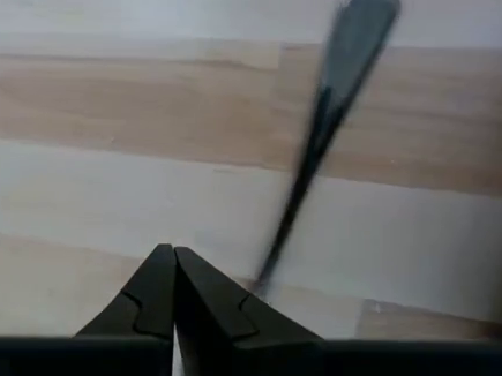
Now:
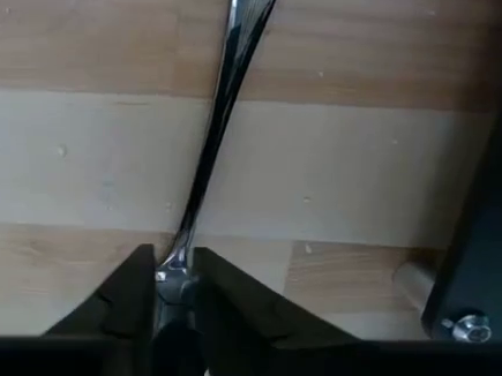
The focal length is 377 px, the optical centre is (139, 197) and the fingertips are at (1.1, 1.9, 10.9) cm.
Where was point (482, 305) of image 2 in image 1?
out of view
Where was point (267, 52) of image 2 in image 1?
[343, 140]
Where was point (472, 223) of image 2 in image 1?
out of view
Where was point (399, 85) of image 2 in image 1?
[471, 174]
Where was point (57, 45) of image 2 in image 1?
[174, 125]
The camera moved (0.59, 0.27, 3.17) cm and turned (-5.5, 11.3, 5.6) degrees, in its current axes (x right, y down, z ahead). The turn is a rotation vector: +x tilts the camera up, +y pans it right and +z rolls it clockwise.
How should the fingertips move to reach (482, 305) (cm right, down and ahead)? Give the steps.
Same point in image 1: out of view, so can't triangulate
Depth by eye ≈ 10.2 cm
Right of the camera = (x − centre x) × depth ÷ focal length = (482 − 139) × 10.2 ÷ 377 = 9.3 cm
Down from the camera = (y − centre y) × depth ÷ focal length = (305 − 197) × 10.2 ÷ 377 = 2.9 cm
Offset = (right, down, depth) − fingertips = (9.3, 2.9, 10.2) − (1.1, 1.9, 10.9) = (8.2, 1.0, -0.7) cm
Would closing now pinch that exact spot? no
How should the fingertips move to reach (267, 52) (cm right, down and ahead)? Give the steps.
Same point in image 1: (343, 140)
Lens distortion: small
Corrected for the turn = (343, 140) rotated by (5.5, -11.3, -5.6) degrees = (251, 93)
Disparity in y = 93 − 52 = 41 px
Pixels from centre = 93 − 197 = -104 px
Depth = (focal length × move down − pixels from centre × move ahead) ÷ disparity = (377 × 0.27 − (-104) × 3.17) ÷ 41 = (101.79 − (-329.68)) ÷ 41 = 431.47 ÷ 41 = 10.5 cm
Right of the camera = (x − centre x) × depth ÷ focal length = (267 − 139) × 10.5 ÷ 377 = 3.6 cm
Down from the camera = (y − centre y) × depth ÷ focal length = (52 − 197) × 10.5 ÷ 377 = -4.0 cm
Offset = (right, down, depth) − fingertips = (3.6, -4.0, 10.5) − (1.1, 1.9, 10.9) = (2.5, -5.9, -0.4) cm
Would closing now pinch that exact spot? no
